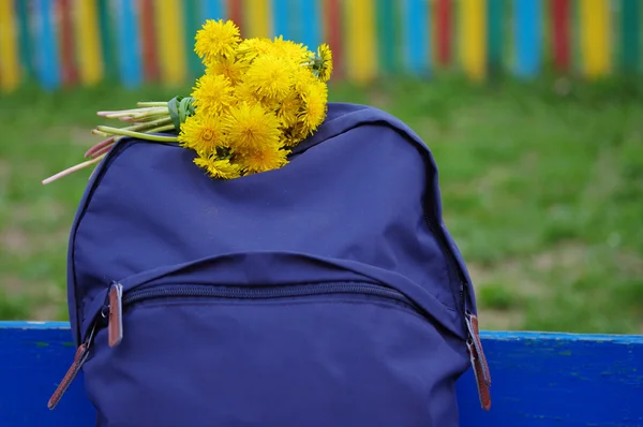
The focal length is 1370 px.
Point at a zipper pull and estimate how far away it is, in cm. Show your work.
Pixel: (478, 361)
Endpoints: (468, 311), (488, 410)
Apparent size = sqrt((488 - 468)^2 + (410 - 311)^2) = 101 px
Physical size: about 6.9 cm
Depth = focal length * physical size / apparent size = 1370 * 6.9 / 101 = 93.6 cm
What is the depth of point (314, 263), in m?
0.90
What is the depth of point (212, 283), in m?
0.90
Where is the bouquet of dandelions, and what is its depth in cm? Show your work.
Pixel: (234, 104)
Endpoints: (43, 181), (330, 72)
Apparent size = sqrt((330 - 43)^2 + (181 - 72)^2) = 307 px
Physical size: about 21.6 cm
Depth = focal length * physical size / apparent size = 1370 * 21.6 / 307 = 96.4 cm
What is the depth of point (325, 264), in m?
0.90
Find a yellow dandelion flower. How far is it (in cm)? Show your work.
Pixel: (251, 128)
Endpoints: (223, 124), (280, 130)
Apparent size = sqrt((280 - 223)^2 + (130 - 124)^2) = 57 px
Physical size: about 3.9 cm
Depth = focal length * physical size / apparent size = 1370 * 3.9 / 57 = 93.7 cm
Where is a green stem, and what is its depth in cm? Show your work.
Pixel: (137, 134)
Endpoints: (96, 128), (178, 140)
Apparent size = sqrt((178 - 96)^2 + (140 - 128)^2) = 83 px
Physical size: about 5.9 cm
Depth = focal length * physical size / apparent size = 1370 * 5.9 / 83 = 97.4 cm
